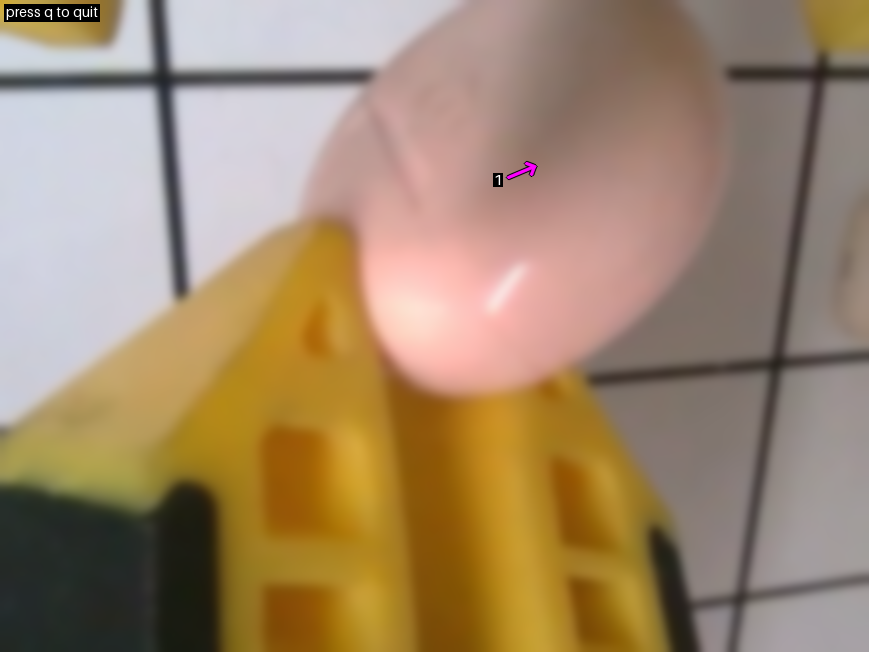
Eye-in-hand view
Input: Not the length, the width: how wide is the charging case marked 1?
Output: 1.5 inches.
